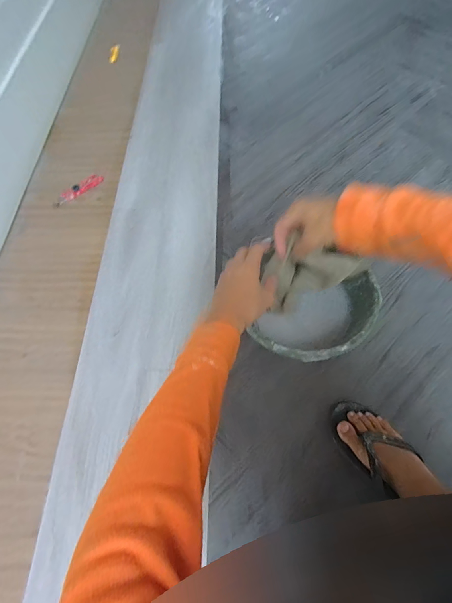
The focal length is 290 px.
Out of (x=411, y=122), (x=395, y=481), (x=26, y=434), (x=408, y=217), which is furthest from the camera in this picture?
(x=411, y=122)

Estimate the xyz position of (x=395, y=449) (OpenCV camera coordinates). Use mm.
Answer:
(296, 258, 512)

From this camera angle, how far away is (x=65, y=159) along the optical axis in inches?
39.94

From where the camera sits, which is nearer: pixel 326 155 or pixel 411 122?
pixel 326 155

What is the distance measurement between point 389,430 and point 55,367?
71.0 centimetres

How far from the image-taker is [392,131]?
0.95 meters

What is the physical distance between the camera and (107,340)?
2.218 ft

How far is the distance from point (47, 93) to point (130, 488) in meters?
1.34

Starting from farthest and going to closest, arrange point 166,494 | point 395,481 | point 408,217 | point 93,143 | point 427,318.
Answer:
point 93,143 → point 427,318 → point 395,481 → point 408,217 → point 166,494

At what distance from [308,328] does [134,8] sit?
163.1 cm

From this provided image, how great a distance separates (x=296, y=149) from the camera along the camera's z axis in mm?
918

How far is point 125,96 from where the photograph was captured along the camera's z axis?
1.23 meters

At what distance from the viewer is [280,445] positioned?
0.57 m

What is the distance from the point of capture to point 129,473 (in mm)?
219

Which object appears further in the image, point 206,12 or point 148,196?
point 206,12

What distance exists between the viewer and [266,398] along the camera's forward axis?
0.60 metres

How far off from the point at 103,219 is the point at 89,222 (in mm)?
38

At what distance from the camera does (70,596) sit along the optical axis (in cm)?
17.5

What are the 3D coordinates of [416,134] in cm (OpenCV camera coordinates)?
(61.7, -54.2, 95.1)

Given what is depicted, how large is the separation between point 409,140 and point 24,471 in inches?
52.88

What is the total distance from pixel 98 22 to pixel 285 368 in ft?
5.24

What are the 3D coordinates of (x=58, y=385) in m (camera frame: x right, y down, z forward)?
(-0.380, 0.191, 0.667)

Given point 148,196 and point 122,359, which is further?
point 148,196
